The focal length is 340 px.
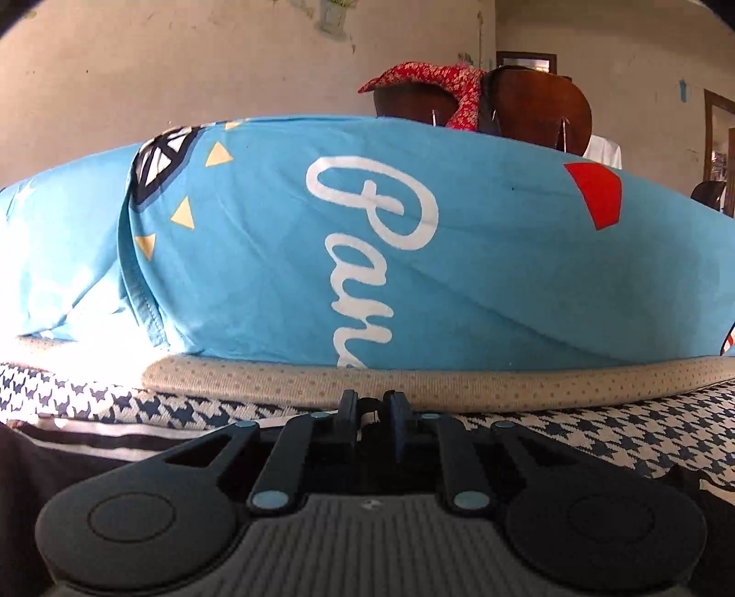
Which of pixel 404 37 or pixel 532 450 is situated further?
pixel 404 37

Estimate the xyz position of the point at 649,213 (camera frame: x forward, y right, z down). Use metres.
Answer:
(0.203, 0.232, -0.088)

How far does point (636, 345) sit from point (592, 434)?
106 mm

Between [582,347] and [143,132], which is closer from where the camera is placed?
[582,347]

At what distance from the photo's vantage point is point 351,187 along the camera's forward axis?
198 mm

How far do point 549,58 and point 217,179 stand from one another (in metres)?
4.059

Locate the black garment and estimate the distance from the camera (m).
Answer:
[92, 454], 0.133 m

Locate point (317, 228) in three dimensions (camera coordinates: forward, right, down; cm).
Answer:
(20.2, -3.2, -5.6)

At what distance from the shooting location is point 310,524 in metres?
0.050

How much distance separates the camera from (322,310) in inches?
8.36

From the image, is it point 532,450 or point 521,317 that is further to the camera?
point 521,317

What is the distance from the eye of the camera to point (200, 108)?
74.7 cm

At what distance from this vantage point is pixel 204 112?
76.1cm

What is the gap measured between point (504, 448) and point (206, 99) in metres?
1.065

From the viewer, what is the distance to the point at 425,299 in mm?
211

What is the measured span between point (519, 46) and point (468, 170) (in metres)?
4.131

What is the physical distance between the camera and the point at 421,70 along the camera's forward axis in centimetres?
81.0

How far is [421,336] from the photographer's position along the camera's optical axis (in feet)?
0.707

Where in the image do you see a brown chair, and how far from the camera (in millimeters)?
(542, 106), 710 millimeters
